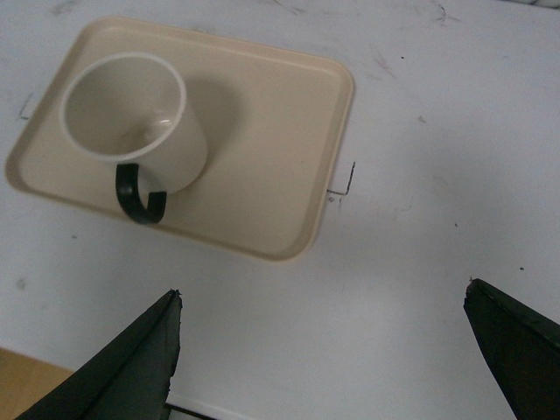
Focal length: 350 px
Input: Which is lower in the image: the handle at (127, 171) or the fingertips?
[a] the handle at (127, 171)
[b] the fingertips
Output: [b]
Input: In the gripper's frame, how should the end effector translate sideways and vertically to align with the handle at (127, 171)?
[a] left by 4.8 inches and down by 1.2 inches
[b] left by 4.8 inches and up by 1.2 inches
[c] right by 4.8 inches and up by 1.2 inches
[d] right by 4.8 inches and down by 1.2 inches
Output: [a]
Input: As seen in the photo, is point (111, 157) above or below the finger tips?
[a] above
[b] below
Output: [a]
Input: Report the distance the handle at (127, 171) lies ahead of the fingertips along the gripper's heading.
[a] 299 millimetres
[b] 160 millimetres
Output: [b]
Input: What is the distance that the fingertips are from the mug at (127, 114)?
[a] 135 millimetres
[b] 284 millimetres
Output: [b]
